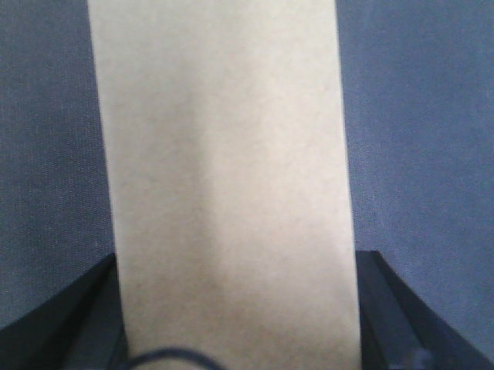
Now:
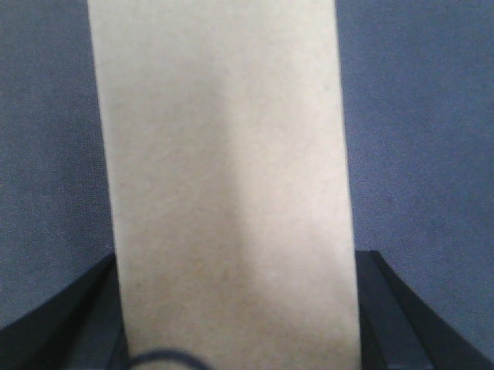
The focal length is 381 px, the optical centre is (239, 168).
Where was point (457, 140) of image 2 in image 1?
[437, 160]
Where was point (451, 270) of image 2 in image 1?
[426, 283]
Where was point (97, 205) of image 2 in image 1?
[88, 202]
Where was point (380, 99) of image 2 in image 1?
[369, 116]
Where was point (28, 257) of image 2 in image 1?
[13, 252]
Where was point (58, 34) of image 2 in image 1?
[58, 26]
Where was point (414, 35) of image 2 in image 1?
[404, 59]
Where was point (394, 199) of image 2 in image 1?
[378, 212]
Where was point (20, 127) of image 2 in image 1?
[12, 117]
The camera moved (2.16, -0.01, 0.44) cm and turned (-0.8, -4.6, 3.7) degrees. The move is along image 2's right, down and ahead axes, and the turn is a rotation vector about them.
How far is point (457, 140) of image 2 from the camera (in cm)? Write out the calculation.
Same point in image 1: (437, 160)
Lens distortion: small
Without the rotation = (437, 160) rotated by (0.8, 4.6, -3.7) degrees = (477, 140)
Shift in x = 477 - 457 = 20 px
Pixels from centre = 477 - 239 = 238 px
Depth = (focal length * move right - pixels from centre * move ahead) / shift = (381 * 2.16 - 238 * 0.44) / 20 = (822.96 - 104.72) / 20 = 718.24 / 20 = 35.9 cm
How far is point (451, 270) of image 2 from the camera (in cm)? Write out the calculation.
Same point in image 1: (426, 283)
Lens distortion: small
Without the rotation = (426, 283) rotated by (0.8, 4.6, -3.7) degrees = (472, 268)
Shift in x = 472 - 451 = 21 px
Pixels from centre = 472 - 239 = 233 px
Depth = (focal length * move right - pixels from centre * move ahead) / shift = (381 * 2.16 - 233 * 0.44) / 21 = (822.96 - 102.52) / 21 = 720.44 / 21 = 34.3 cm
